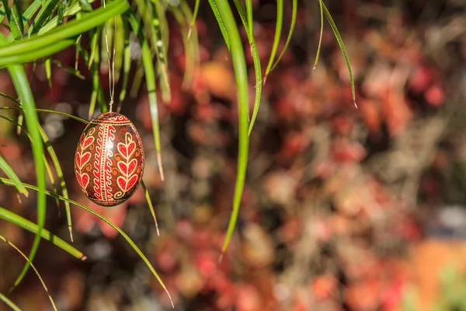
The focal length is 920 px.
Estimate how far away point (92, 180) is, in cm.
56.3
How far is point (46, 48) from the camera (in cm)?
42.8
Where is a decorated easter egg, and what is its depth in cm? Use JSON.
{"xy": [109, 159], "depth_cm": 56.2}
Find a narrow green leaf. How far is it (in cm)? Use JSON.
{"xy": [150, 87], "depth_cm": 56.4}
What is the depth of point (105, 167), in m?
0.562
